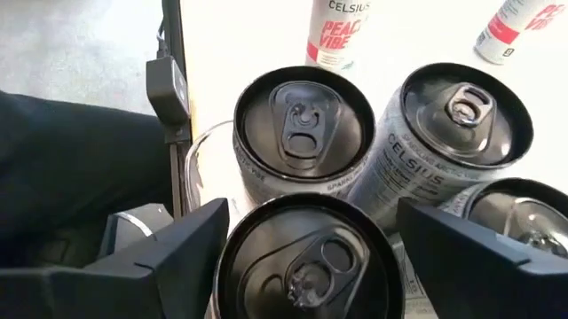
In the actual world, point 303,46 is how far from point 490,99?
~28.3 cm
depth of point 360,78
~34.4 cm
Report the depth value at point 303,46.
~36.5 cm
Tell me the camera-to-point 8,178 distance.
~31.8 cm
